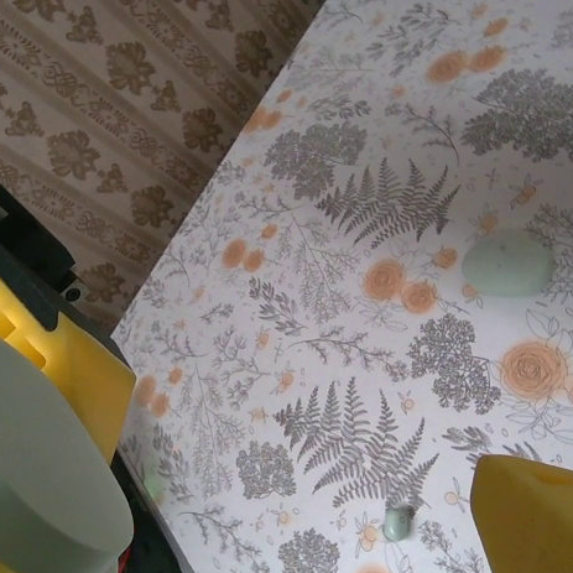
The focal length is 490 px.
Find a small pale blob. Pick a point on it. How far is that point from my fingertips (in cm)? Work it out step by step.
Where the fingertips would meet: at (269, 480), depth ≈ 9.3 cm
Small pale blob: at (396, 529), depth ≈ 33.5 cm
Ahead = object depth − fingertip depth = 33.5 − 9.3 = 24.2 cm
Right of the fingertips ≈ 9.2 cm
Down from the fingertips ≈ 12.6 cm
Total distance = √(ahead² + right² + down²) = √(24.2² + 9.2² + 12.6²) = 28.8 cm
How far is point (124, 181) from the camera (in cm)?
71.1
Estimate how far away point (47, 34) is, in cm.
58.8
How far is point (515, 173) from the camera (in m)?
0.397
